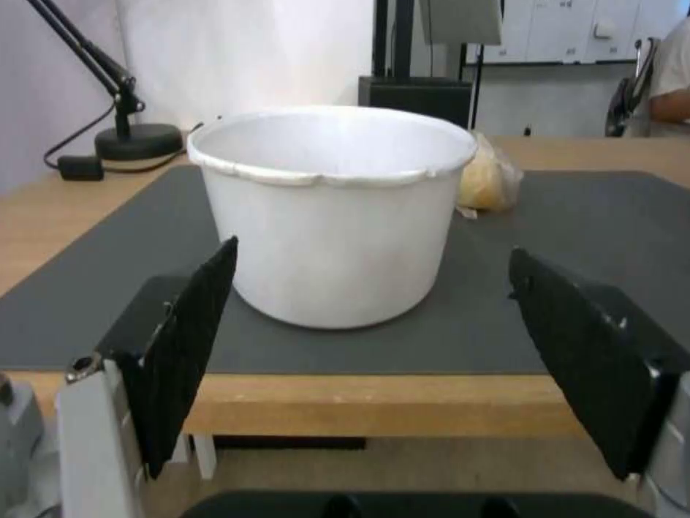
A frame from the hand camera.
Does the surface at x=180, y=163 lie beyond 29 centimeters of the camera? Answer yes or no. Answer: yes
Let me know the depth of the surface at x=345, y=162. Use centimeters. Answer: 41.0 centimeters
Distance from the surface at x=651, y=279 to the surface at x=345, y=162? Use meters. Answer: 0.307 meters
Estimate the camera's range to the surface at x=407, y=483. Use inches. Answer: 43.1 inches
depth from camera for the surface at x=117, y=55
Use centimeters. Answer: 74.5 centimeters
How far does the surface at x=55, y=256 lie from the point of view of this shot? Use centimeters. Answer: 34.3 centimeters
